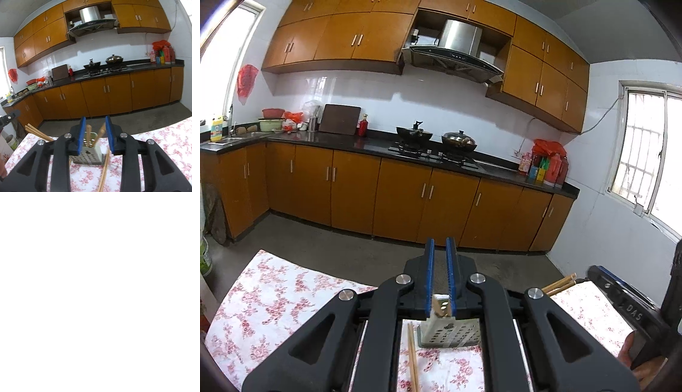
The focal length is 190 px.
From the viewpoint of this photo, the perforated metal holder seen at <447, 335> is 0.25 m away.
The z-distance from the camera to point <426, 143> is 1.65 m.
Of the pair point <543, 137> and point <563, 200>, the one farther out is point <543, 137>.
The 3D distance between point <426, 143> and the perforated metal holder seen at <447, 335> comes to 1.58 m.
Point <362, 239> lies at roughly 1.48 m from the camera.
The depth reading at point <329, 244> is 1.26 m.
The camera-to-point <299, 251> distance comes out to 1.06 m.
